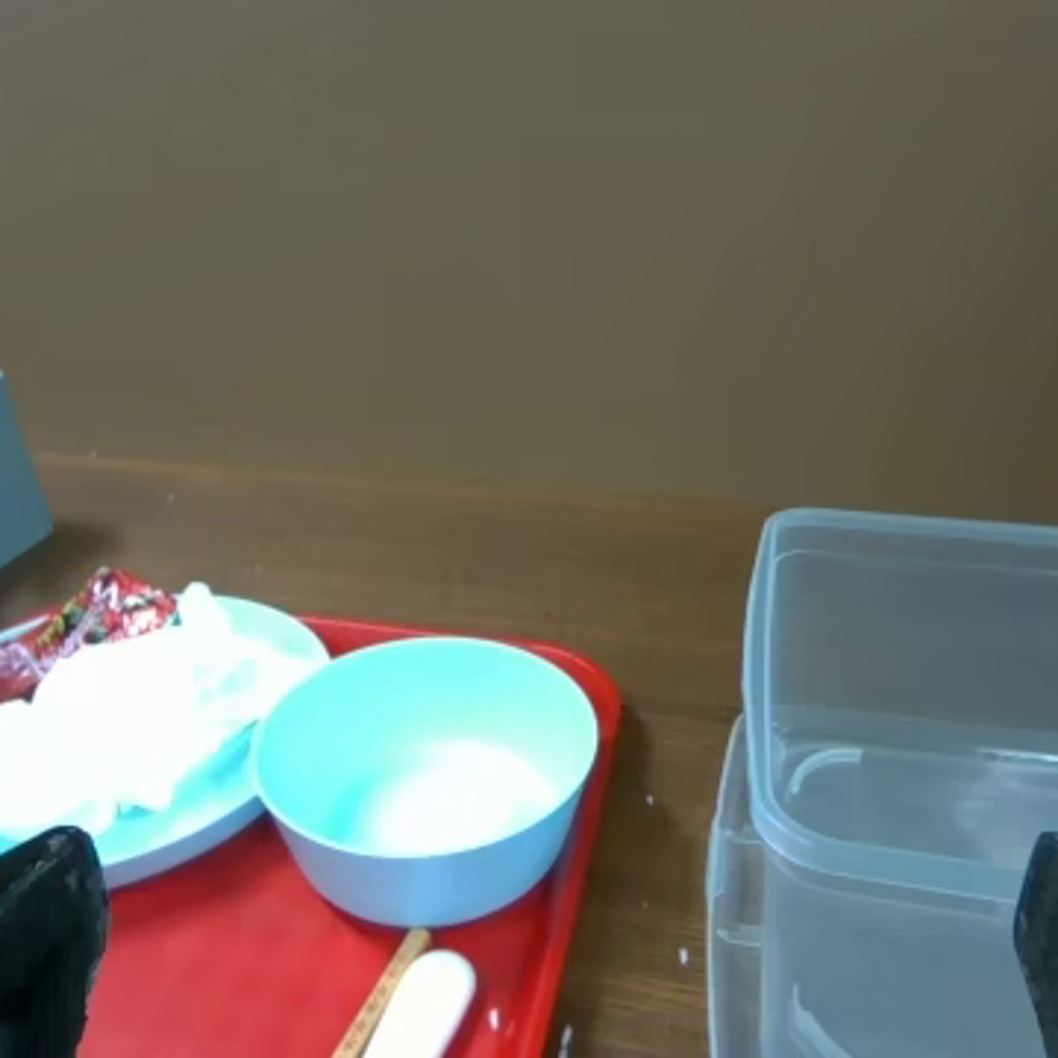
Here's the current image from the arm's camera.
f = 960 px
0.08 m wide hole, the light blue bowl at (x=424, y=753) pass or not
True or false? False
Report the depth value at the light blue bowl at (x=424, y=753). 0.385 m
